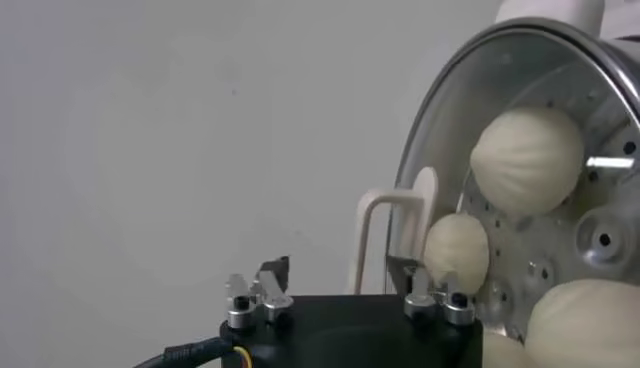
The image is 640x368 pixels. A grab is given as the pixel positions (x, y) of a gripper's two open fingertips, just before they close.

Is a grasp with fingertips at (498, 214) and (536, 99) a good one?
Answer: Yes

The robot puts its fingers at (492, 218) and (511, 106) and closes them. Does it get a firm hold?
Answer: No

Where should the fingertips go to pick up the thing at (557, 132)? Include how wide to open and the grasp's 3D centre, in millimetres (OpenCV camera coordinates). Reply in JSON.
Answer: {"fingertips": [[496, 211], [551, 103]], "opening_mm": 86, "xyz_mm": [142, -18, 234]}

